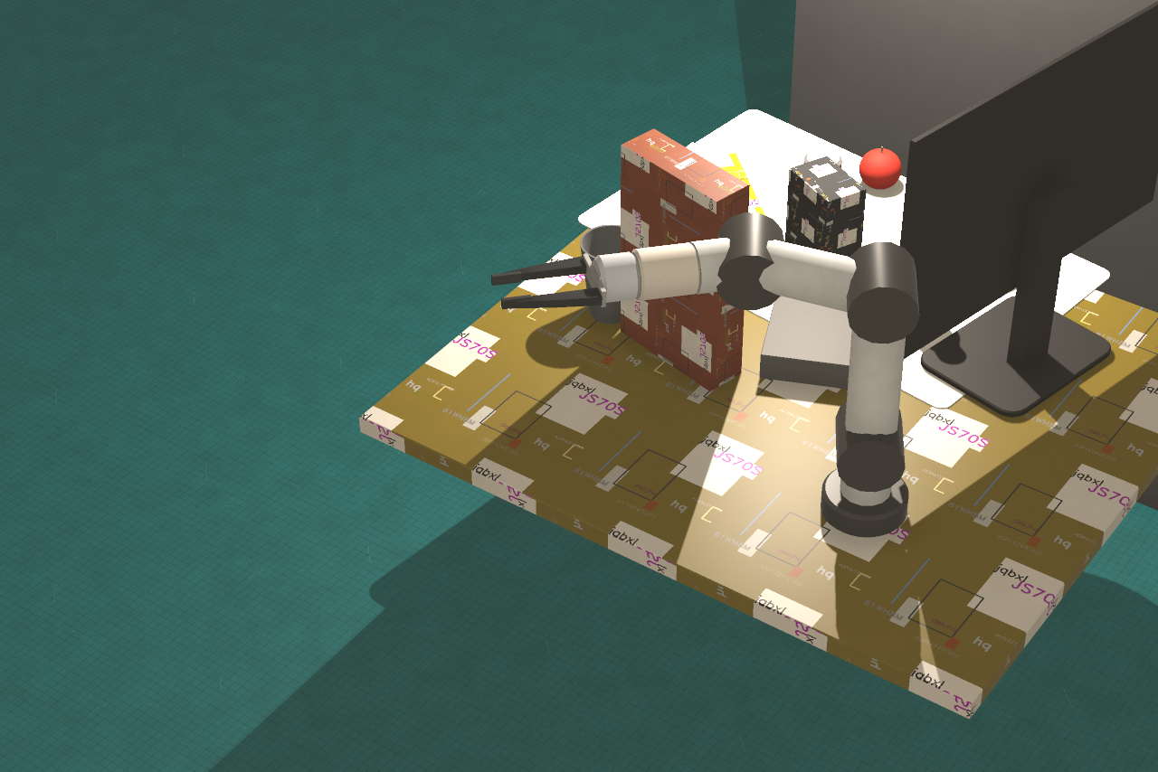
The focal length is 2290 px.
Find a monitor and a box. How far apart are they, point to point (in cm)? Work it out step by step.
Monitor: at (1028, 213), depth ≈ 286.9 cm
Box: at (824, 208), depth ≈ 307.2 cm
Offset across the image ≈ 23.5 cm
Depth offset = 307.2 − 286.9 = 20.3 cm
Straight-line distance = √(offset across the image² + depth offset²) = √(23.5² + 20.3²) = 31.1 cm
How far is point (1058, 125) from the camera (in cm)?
282.4
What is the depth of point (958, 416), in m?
2.953
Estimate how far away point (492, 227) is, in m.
4.371
